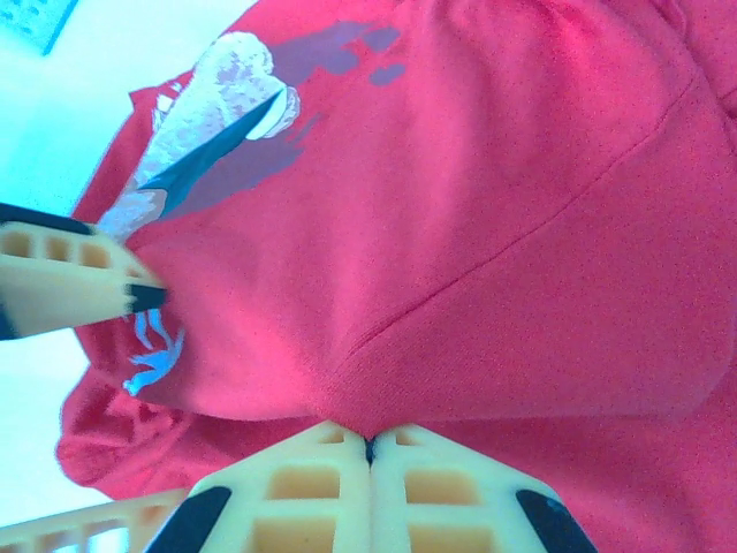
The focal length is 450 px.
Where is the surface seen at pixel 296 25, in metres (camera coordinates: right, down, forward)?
(-0.036, -0.131, 0.235)

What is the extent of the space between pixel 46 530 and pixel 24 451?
24.2 centimetres

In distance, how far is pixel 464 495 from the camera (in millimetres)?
70

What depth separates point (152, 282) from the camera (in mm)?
181

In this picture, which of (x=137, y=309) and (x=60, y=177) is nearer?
(x=137, y=309)

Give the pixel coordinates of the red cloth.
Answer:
[484,264]

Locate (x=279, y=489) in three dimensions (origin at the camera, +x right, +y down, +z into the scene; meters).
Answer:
(-0.013, 0.033, 0.069)

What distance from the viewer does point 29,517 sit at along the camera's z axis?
29.2 cm

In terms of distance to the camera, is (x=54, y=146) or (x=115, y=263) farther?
(x=54, y=146)

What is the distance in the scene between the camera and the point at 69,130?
1.215ft

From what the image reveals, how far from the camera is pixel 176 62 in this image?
0.340 metres

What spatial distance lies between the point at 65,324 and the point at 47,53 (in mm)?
354

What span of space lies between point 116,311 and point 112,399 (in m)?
0.054

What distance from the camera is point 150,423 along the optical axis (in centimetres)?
20.6

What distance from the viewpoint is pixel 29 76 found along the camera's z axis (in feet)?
1.348

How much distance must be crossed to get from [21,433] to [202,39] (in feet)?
1.014

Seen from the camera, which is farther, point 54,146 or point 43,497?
point 54,146

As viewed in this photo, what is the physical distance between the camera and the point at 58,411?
11.89 inches
